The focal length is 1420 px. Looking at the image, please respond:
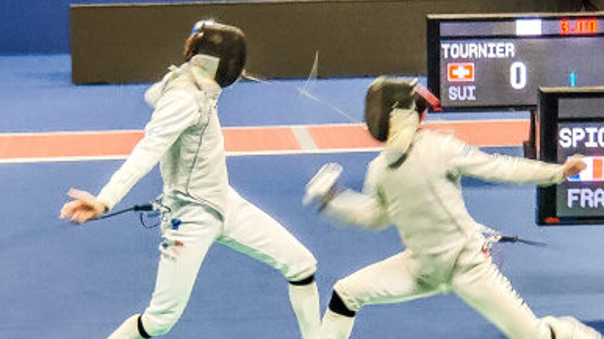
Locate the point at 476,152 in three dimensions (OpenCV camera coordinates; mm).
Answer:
(766, -75, 6224)

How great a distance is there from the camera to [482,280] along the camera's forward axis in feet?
20.3

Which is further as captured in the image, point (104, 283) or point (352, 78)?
point (352, 78)

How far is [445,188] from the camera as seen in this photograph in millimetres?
6124

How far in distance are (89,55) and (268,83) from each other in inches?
83.2

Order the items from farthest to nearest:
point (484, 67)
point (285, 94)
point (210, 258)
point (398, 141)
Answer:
point (285, 94)
point (484, 67)
point (210, 258)
point (398, 141)

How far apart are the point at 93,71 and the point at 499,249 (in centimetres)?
858

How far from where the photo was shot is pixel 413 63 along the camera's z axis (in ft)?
56.0

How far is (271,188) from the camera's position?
10951 mm

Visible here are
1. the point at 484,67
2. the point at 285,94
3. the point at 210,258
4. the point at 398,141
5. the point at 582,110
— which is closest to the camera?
the point at 398,141

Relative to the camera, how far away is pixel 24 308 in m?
8.17

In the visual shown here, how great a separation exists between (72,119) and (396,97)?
861cm

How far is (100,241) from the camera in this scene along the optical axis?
31.7 ft

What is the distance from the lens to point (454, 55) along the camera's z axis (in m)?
11.0

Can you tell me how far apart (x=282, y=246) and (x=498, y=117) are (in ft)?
25.1

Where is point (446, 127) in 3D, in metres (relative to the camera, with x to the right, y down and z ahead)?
(1.34, -0.39, 13.17)

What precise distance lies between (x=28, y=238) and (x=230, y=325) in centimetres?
240

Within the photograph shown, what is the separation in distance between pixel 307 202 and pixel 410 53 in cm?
1100

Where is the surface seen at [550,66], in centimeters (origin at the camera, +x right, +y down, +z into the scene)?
(190, -79, 1087)

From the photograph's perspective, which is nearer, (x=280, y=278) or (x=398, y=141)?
(x=398, y=141)

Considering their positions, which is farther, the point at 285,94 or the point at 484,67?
the point at 285,94

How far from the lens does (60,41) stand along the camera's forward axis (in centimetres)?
1935

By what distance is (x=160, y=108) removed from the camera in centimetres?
627
